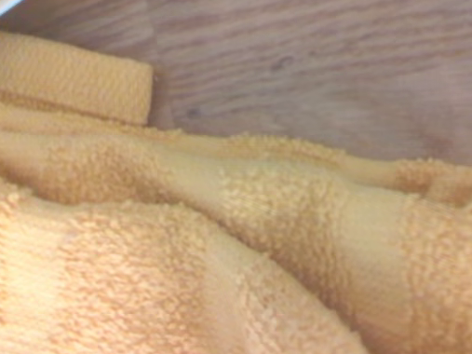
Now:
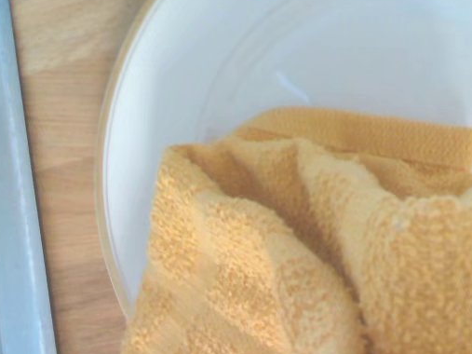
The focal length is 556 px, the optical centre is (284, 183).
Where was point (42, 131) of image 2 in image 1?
out of view
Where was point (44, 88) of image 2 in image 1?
out of view
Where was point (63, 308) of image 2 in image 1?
out of view
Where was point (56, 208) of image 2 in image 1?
out of view
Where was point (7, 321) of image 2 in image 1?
out of view
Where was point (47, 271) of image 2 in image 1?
out of view
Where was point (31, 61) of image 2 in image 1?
out of view
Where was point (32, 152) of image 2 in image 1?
out of view
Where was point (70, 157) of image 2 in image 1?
out of view
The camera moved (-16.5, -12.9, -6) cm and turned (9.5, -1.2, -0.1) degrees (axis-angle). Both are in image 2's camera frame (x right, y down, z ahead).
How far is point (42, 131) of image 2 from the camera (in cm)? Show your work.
Same point in image 1: out of view, so can't triangulate
Estimated depth ≈ 27.3 cm
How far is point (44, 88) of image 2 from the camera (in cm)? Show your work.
Same point in image 1: out of view, so can't triangulate
Estimated depth ≈ 27.5 cm
